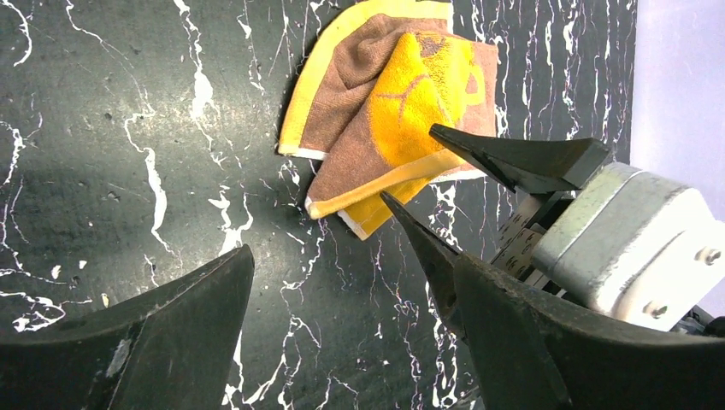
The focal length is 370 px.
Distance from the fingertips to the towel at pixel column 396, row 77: 16.8 cm.
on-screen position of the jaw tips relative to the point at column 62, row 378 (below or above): Above.
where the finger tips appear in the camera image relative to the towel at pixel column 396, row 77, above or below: Below.
